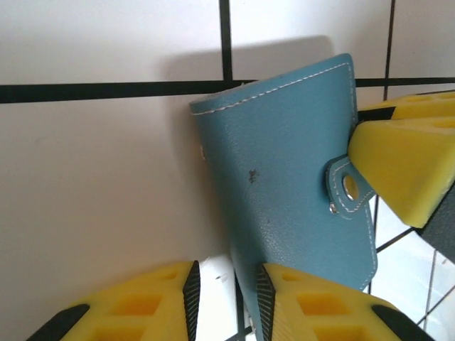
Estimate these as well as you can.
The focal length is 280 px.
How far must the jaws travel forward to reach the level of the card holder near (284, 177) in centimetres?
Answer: 1.5 cm
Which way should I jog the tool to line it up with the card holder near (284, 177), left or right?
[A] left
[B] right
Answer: [B]
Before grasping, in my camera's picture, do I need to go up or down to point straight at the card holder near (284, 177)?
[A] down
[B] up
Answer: [B]
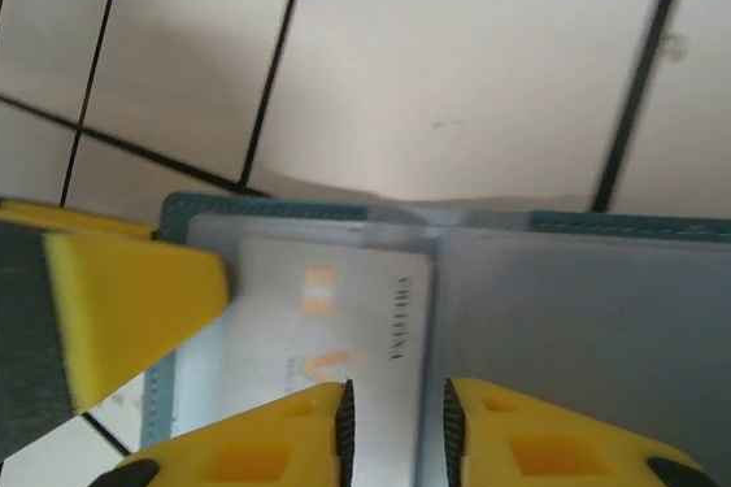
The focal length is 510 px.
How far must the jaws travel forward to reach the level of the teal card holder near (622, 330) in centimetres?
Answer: 0.8 cm
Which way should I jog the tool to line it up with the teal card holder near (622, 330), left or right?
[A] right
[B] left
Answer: [A]
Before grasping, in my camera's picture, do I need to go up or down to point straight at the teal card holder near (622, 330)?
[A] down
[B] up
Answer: [B]
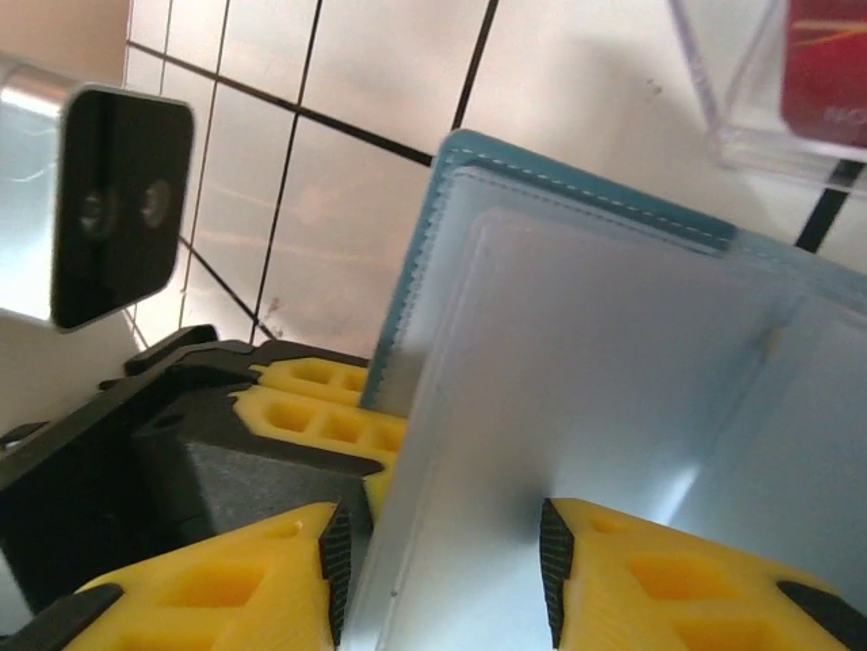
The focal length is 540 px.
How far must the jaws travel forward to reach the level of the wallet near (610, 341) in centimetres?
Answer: 0.8 cm
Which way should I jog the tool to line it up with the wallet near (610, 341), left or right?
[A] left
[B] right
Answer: [B]
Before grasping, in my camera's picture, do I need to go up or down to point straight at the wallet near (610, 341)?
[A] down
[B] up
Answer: [B]
